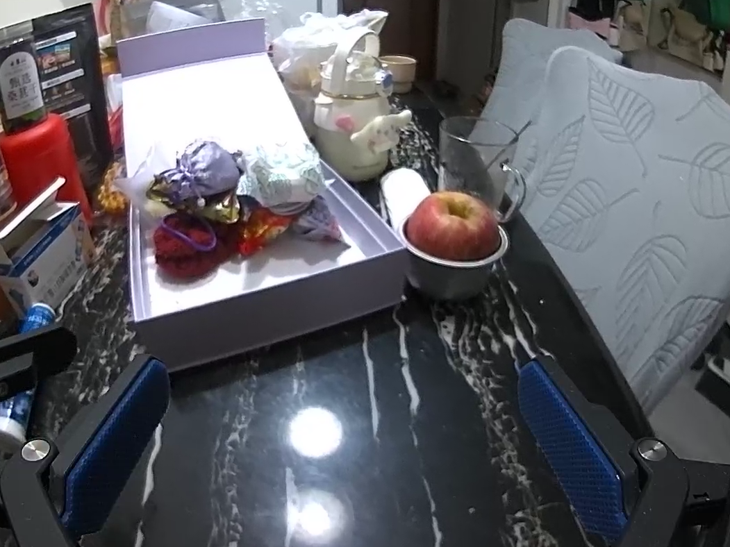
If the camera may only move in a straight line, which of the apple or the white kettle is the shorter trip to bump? The apple
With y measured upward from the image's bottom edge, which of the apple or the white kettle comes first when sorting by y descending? The white kettle
